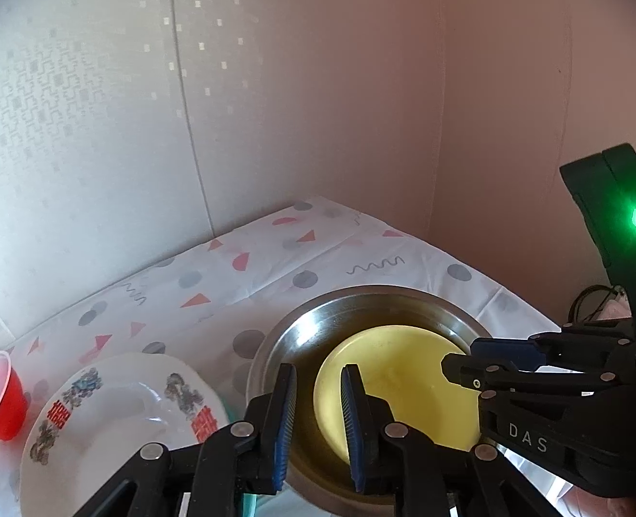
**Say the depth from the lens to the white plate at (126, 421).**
6.5 inches

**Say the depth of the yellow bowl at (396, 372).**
7.6 inches

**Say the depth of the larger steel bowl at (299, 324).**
8.0 inches

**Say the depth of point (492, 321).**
9.7 inches

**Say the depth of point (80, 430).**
5.5 inches

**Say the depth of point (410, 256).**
13.1 inches

